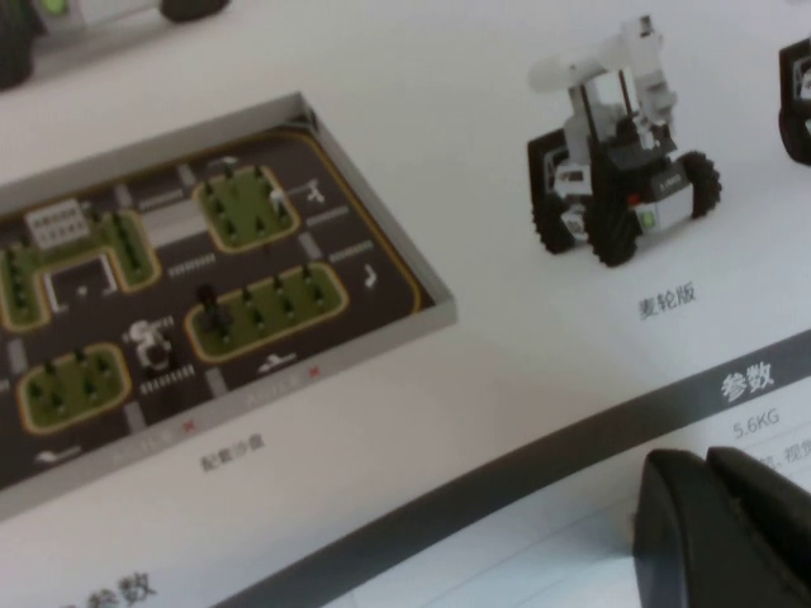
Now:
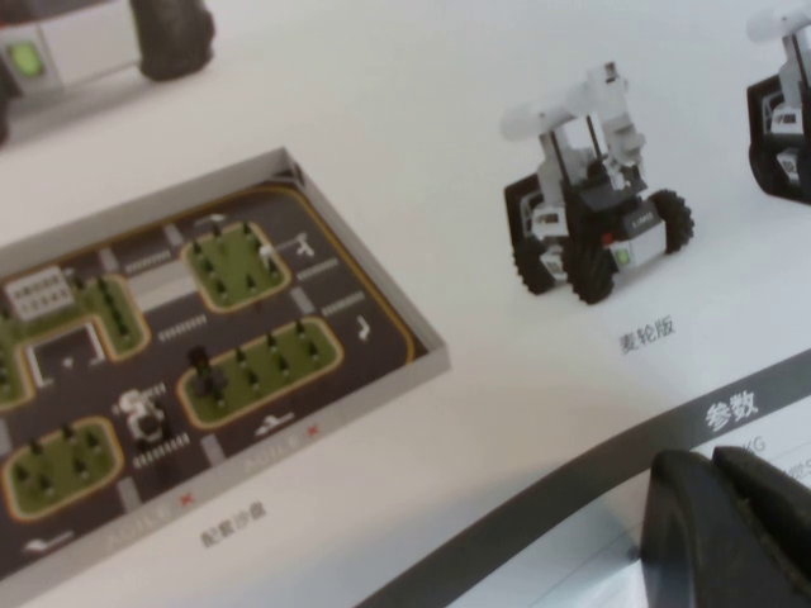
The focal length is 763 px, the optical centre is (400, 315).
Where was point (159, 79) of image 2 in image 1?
[179, 20]
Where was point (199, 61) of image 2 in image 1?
[219, 3]
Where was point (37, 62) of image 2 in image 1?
[62, 2]
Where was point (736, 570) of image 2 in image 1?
on the gripper
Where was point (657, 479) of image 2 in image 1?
on the gripper
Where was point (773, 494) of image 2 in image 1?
on the gripper
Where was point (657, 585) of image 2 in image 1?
on the gripper
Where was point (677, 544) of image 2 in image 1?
on the gripper
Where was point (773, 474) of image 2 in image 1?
on the gripper
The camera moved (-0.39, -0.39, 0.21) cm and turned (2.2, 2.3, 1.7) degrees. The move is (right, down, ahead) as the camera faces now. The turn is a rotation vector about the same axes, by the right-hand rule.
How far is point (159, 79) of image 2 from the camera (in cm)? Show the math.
In image 1: (179, 20)
Lens distortion: small
Corrected for the turn = (179, 20) rotated by (-2.2, -2.3, -1.7) degrees = (140, 57)
Parallax in y = 57 - 79 = -22 px
Pixels from centre = 57 - 315 = -258 px
Depth = (focal length * move down - pixels from centre * move ahead) / parallax = (763 * (-0.39) - (-258) * 0.21) / (-22) = (-297.57 - (-54.18)) / (-22) = -243.39 / (-22) = 11.1 cm
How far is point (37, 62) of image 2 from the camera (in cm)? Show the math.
In image 1: (62, 2)
Lens distortion: small
Corrected for the turn = (62, 2) rotated by (-2.2, -2.3, -1.7) degrees = (21, 41)
Parallax in y = 41 - 62 = -21 px
Pixels from centre = 41 - 315 = -274 px
Depth = (focal length * move down - pixels from centre * move ahead) / parallax = (763 * (-0.39) - (-274) * 0.21) / (-21) = (-297.57 - (-57.54)) / (-21) = -240.03 / (-21) = 11.4 cm
